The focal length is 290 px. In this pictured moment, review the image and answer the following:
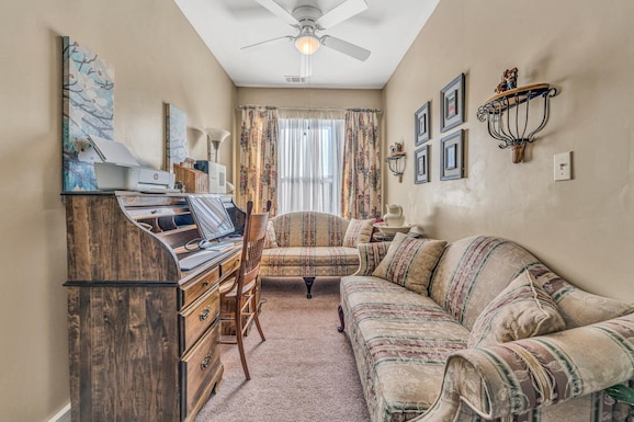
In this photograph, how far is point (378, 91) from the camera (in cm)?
445

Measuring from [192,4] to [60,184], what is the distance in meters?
2.04

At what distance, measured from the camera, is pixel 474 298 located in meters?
1.54

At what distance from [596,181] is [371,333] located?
45.5 inches

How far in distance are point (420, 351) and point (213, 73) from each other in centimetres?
354

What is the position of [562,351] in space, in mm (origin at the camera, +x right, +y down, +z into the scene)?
(667, 381, 793)

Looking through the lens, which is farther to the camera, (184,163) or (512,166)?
(184,163)

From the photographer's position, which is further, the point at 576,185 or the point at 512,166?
the point at 512,166

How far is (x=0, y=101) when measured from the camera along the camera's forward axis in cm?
110

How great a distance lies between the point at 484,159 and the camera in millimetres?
1879

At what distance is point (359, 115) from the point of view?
4377mm

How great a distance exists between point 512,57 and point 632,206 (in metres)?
1.02

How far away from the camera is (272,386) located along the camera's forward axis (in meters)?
1.83

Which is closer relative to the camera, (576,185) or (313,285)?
(576,185)

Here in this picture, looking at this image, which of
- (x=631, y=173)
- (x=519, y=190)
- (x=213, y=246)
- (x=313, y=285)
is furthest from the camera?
(x=313, y=285)

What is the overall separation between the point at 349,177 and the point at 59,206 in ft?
11.6

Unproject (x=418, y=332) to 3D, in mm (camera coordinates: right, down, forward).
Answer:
(510, 610, 1467)

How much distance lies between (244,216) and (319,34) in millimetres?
2032

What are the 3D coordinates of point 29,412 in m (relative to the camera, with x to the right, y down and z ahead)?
(-1.21, 0.84, 1.25)

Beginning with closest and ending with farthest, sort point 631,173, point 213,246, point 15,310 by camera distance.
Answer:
point 631,173 → point 15,310 → point 213,246

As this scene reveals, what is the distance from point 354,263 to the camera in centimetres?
346

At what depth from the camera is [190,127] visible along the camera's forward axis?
2.87 m

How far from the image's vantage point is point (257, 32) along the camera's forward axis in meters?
2.92
